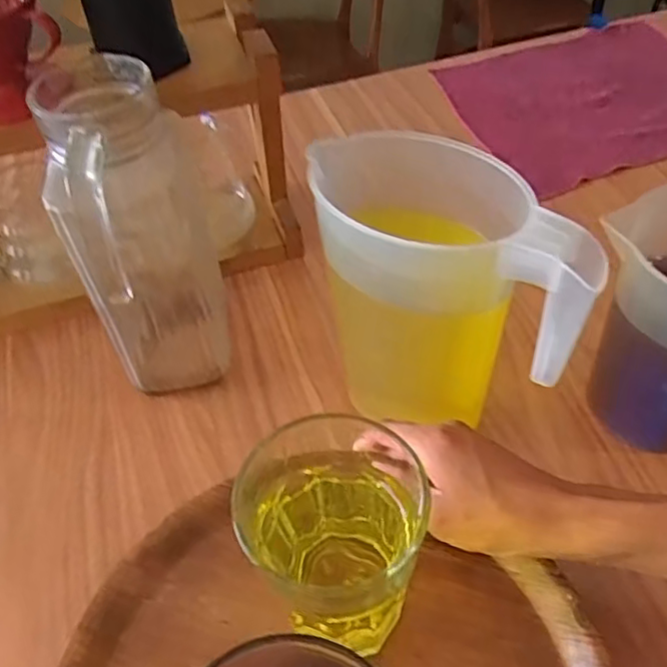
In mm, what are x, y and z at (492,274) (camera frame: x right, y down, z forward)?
(87, -32, 355)

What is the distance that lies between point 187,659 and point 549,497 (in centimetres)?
22.4

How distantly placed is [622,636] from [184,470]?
0.324m

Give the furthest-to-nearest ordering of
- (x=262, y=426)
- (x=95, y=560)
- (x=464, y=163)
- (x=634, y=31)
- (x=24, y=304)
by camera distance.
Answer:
(x=634, y=31)
(x=24, y=304)
(x=262, y=426)
(x=95, y=560)
(x=464, y=163)

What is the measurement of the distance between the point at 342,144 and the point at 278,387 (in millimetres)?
217

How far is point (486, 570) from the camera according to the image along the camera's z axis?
0.387 m

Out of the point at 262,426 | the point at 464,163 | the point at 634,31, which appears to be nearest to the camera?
the point at 464,163

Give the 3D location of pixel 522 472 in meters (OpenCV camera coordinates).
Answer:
(0.108, 0.080, 0.370)

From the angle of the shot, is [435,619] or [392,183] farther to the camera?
[392,183]

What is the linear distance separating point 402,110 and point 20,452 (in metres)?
0.616

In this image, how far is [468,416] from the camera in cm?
49.8

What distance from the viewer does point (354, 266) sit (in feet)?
1.265

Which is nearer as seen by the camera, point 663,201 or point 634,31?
point 663,201

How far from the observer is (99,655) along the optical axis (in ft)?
1.182

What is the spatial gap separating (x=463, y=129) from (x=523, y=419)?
44.5cm

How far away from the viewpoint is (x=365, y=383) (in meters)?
0.496

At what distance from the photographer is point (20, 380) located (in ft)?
1.860

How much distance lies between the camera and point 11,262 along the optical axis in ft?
1.962

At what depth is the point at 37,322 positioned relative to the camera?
60.1 cm

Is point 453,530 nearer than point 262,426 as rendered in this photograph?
Yes

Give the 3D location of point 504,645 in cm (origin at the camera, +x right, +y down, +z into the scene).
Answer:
(9.5, 17.4, 35.9)

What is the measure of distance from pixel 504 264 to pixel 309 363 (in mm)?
249

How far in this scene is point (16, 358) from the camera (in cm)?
58.1
